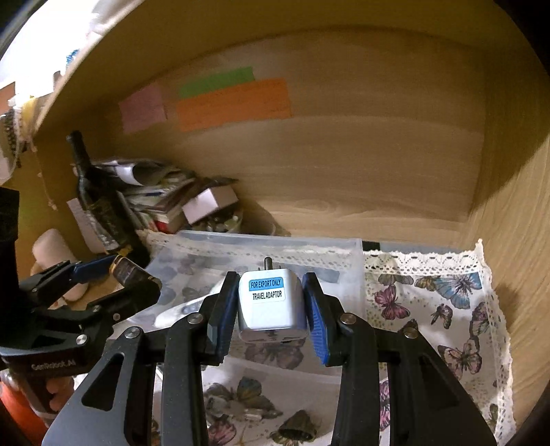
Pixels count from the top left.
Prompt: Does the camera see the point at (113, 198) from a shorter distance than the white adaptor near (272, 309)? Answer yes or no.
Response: no

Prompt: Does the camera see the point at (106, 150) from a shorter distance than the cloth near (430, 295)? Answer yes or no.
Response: no

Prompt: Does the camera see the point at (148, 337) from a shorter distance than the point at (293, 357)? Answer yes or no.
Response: yes

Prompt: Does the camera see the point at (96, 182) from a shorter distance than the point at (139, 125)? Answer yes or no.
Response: yes

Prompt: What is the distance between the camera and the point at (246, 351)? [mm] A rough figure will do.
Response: about 211 millimeters

